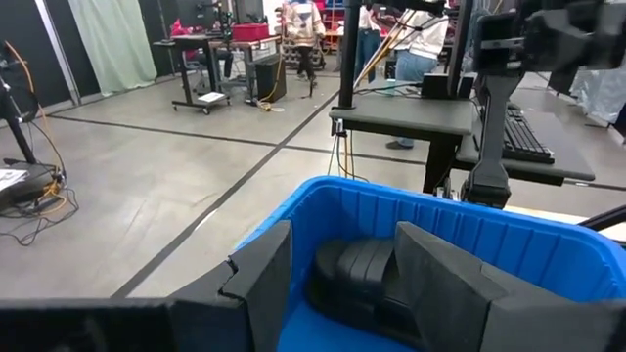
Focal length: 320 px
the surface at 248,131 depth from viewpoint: 348 cm
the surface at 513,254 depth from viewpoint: 44 cm
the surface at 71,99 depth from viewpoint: 442 cm
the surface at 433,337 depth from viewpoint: 8 cm
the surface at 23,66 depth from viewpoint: 230 cm
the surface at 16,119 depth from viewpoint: 238 cm
